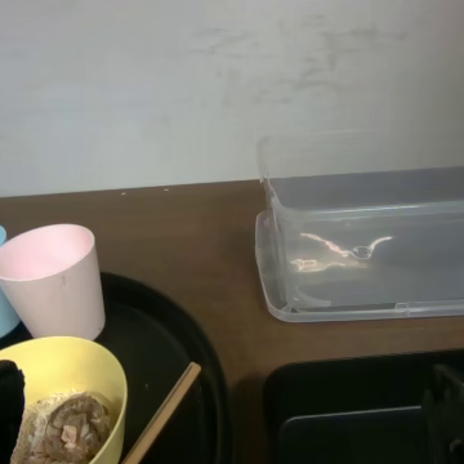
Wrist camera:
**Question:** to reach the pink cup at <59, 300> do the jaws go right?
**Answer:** No.

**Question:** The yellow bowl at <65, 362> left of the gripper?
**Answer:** Yes.

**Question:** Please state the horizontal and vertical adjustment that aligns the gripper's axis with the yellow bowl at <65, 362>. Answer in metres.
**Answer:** The gripper should go 0.107 m left and 0.129 m down.

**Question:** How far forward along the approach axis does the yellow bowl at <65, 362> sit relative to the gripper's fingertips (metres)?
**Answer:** About 0.148 m.

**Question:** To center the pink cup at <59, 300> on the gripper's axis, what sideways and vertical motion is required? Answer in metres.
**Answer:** To line the gripper up with the pink cup at <59, 300> in its own frame, it should move 0.117 m left and 0.100 m down.

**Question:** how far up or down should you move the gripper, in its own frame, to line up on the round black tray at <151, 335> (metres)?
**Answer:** You'd move 0.146 m down.

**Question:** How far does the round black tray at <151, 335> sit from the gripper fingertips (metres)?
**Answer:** I'd put it at 0.254 m.

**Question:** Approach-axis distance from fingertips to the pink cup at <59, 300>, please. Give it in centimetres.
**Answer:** 18.0 cm more.

